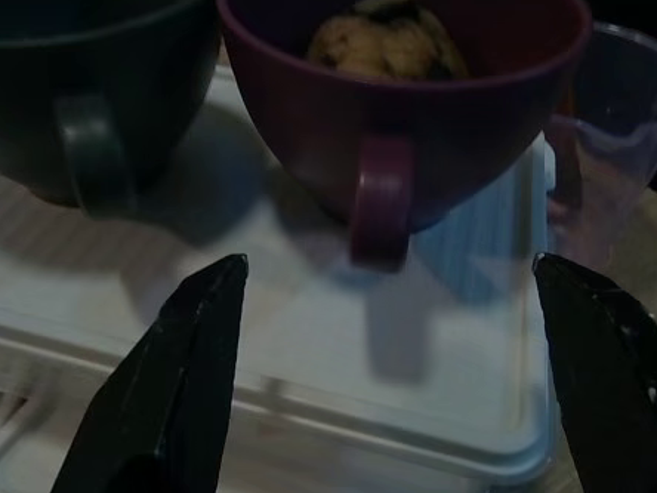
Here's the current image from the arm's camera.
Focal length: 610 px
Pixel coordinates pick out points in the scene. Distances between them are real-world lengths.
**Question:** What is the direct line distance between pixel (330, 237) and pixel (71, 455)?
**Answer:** 12.9 centimeters or so.

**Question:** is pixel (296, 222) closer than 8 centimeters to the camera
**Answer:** no

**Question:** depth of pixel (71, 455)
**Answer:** 7.2 centimeters, roughly.

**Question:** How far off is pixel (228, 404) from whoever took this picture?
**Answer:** Somewhere near 9.4 centimeters.

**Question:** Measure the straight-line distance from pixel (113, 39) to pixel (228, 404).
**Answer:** About 9.9 centimeters apart.

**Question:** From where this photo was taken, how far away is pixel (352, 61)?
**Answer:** 18.4 centimeters from the camera.

